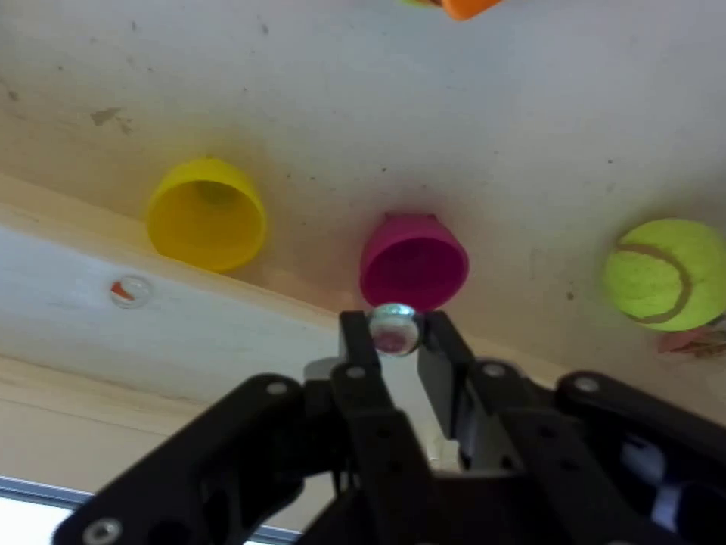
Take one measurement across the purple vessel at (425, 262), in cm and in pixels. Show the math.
Physical size ≈ 5.9 cm
Edge pixels: (362, 255), (468, 268)
Size in pixels = √((468 - 362)² + (268 - 255)²) = 107 px
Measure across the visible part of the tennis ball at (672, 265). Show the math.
Physical size ≈ 6.2 cm
Edge pixels: (672, 218), (672, 331)
Size in pixels = 331 - 218 = 113 px
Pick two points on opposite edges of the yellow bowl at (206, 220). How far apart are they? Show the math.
Physical size ≈ 5.9 cm
Edge pixels: (152, 194), (267, 234)
Size in pixels = √((267 - 152)² + (234 - 194)²) = 122 px
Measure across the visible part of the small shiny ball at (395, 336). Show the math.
Physical size ≈ 1.6 cm
Edge pixels: (395, 303), (395, 356)
Size in pixels = 356 - 303 = 53 px
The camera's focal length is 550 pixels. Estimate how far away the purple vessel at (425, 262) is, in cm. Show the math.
Distance = focal length · physical size / size in pixels = 550 · 5.9 / 107 = 30.3 cm
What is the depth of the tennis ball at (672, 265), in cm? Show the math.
Distance = focal length · physical size / size in pixels = 550 · 6.2 / 113 = 30.2 cm
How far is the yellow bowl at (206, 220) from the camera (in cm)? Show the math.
Distance = focal length · physical size / size in pixels = 550 · 5.9 / 122 = 26.6 cm
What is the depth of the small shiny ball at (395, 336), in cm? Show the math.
Distance = focal length · physical size / size in pixels = 550 · 1.6 / 53 = 16.6 cm
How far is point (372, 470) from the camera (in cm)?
8.8
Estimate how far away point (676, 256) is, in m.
0.287
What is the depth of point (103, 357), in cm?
27.5
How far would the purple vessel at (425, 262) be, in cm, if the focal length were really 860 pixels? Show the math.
Distance = focal length · physical size / size in pixels = 860 · 5.9 / 107 = 47.4 cm
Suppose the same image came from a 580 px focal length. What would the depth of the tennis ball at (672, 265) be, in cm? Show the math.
Distance = focal length · physical size / size in pixels = 580 · 6.2 / 113 = 31.8 cm
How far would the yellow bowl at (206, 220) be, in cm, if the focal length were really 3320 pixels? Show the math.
Distance = focal length · physical size / size in pixels = 3320 · 5.9 / 122 = 160.6 cm
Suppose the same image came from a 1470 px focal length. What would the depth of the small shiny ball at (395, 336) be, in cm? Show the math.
Distance = focal length · physical size / size in pixels = 1470 · 1.6 / 53 = 44.4 cm
